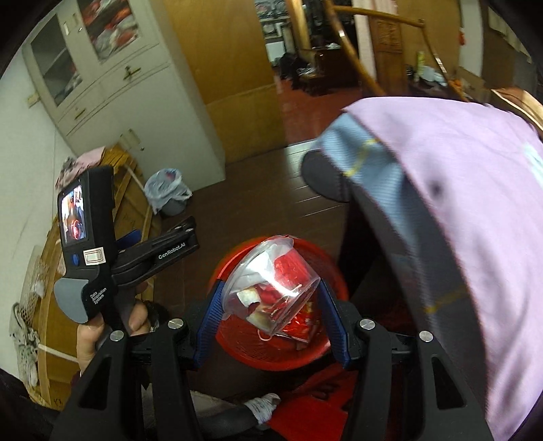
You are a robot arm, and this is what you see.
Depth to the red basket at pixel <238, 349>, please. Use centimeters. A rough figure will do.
about 26 centimeters
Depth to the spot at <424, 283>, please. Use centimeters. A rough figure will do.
about 13 centimeters
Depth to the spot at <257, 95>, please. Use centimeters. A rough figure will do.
about 128 centimeters
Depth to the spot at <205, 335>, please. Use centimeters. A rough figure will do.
about 8 centimeters
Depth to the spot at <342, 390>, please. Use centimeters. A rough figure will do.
about 24 centimeters
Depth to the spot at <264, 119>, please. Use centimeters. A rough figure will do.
about 144 centimeters
